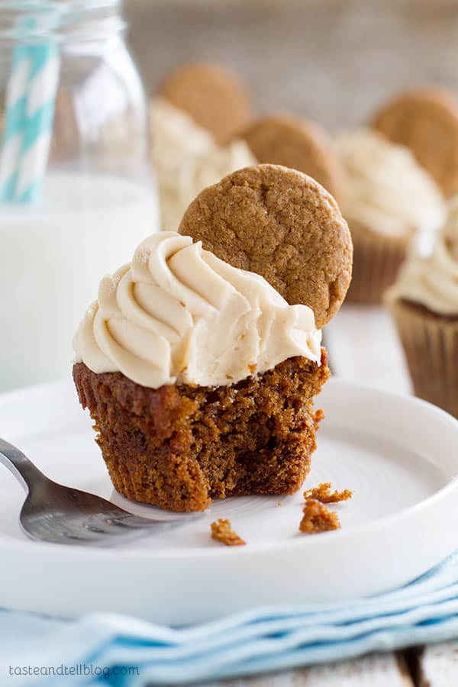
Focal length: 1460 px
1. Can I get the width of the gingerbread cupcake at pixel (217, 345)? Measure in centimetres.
About 6.1 centimetres.
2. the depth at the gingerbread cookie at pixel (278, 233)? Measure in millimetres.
About 380 millimetres from the camera.
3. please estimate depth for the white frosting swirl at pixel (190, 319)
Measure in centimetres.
It's roughly 35.9 centimetres from the lens.
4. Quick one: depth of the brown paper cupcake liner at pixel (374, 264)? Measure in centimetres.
It's roughly 64.2 centimetres from the lens.
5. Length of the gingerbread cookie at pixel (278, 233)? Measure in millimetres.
Somewhere around 44 millimetres.
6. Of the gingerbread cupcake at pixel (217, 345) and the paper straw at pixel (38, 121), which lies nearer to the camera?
Pretty sure it's the gingerbread cupcake.
